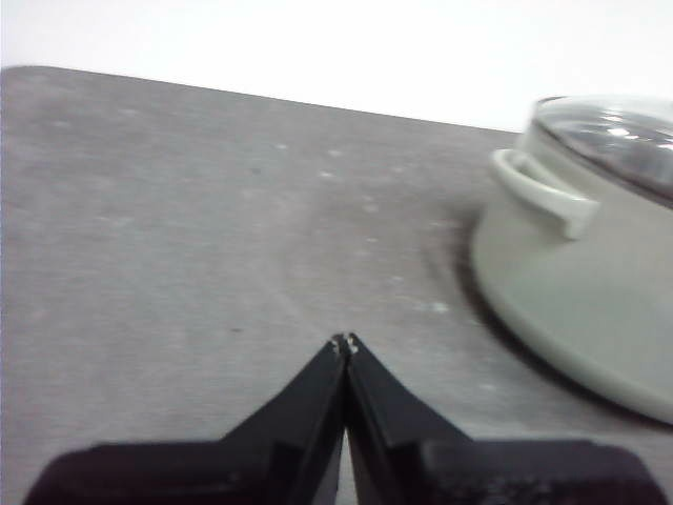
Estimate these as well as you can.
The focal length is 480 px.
The distance from the camera to the spot at pixel (282, 201) is 0.47 metres.
The picture puts the spot at pixel (385, 154) at a depth of 0.63 metres.
The direct distance between the spot at pixel (368, 250) and the spot at pixel (56, 215) works out to 0.25 metres.
The direct distance between the spot at pixel (247, 383) and the spot at pixel (385, 154) works out to 0.43 metres.
From the viewpoint of this photo, the spot at pixel (306, 391) is 0.10 metres away.
The camera is separated from the spot at pixel (247, 383) by 0.28 metres.
From the viewpoint of this photo, the spot at pixel (368, 250) is 0.42 metres away.
